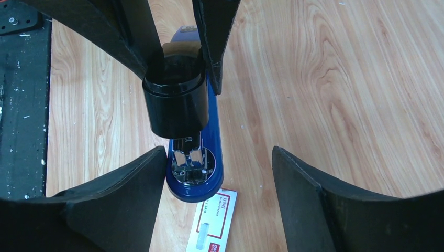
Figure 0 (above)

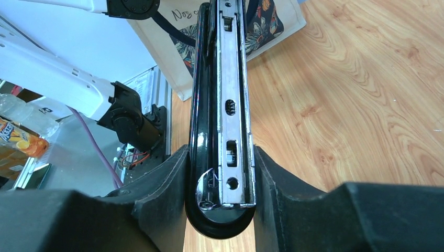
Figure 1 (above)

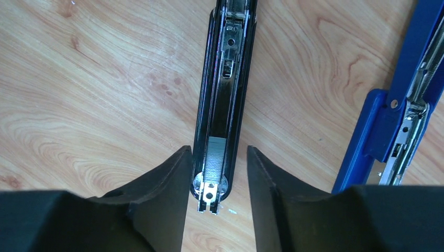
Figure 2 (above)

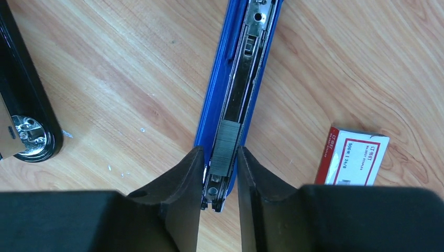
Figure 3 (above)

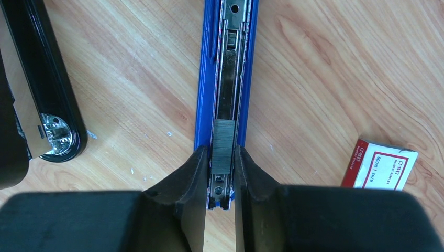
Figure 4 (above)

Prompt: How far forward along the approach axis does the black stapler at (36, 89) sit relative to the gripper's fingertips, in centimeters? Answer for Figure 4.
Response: 2.2 cm or so.

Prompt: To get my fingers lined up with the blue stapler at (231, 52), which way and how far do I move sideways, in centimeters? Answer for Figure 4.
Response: 1.2 cm to the right to line up with the blue stapler at (231, 52).

